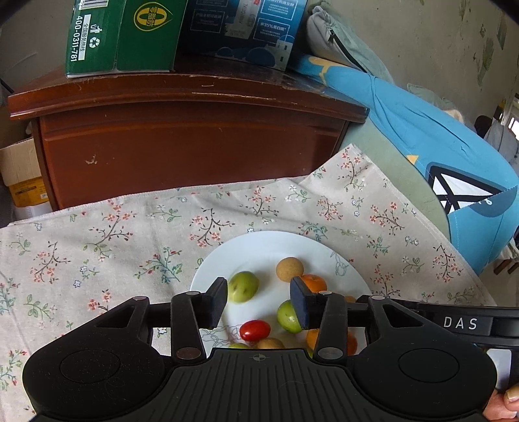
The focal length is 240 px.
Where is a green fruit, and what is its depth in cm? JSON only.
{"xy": [242, 287], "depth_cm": 22.3}
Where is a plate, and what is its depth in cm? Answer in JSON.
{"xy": [259, 247], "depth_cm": 27.9}
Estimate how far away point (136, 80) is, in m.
0.177
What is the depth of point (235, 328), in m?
0.207
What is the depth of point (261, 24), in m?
0.358
